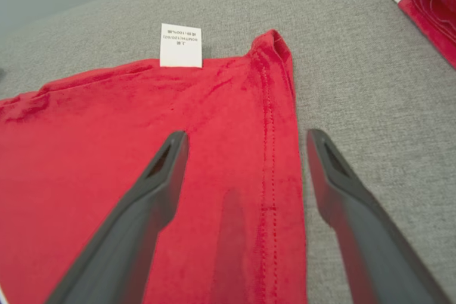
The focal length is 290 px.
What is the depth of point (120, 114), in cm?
18.8
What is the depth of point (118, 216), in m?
0.072
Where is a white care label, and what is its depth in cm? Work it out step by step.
Pixel: (181, 37)
Opposite edges: (160, 44), (201, 46)
Apparent size = sqrt((201 - 160)^2 + (46 - 44)^2) = 41 px
Real size: about 2.6 cm
Distance = focal length * real size / apparent size = 290 * 2.6 / 41 = 18.4 cm
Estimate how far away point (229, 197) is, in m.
0.138
